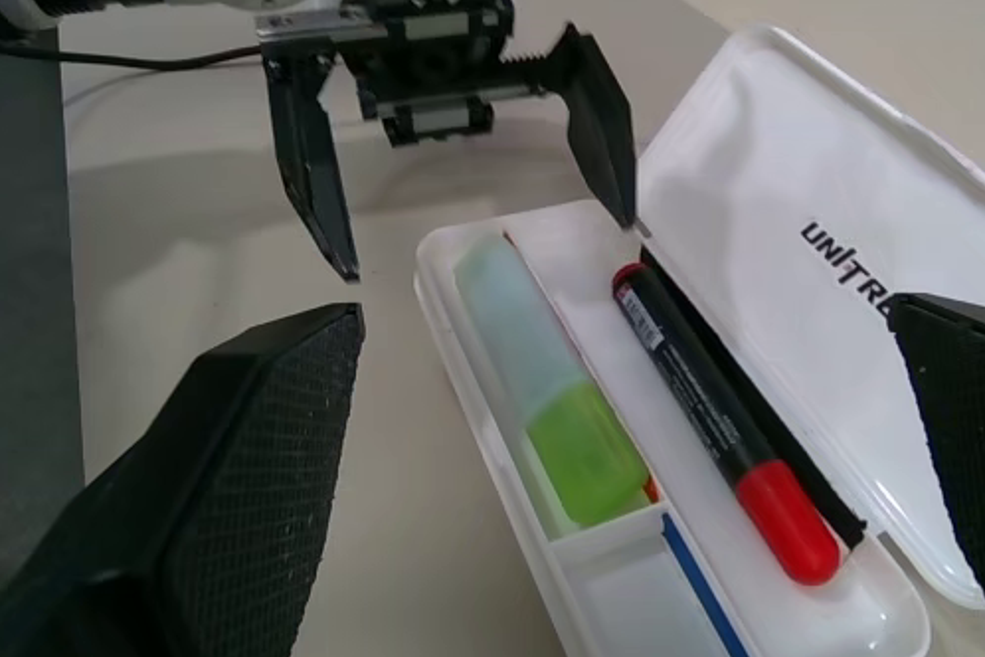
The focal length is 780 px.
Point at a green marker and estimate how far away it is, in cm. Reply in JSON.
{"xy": [592, 466], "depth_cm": 23.8}
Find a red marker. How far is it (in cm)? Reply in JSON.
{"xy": [772, 497], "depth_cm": 22.5}
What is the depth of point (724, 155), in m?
0.299
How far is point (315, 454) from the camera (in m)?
0.083
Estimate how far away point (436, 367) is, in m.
0.279
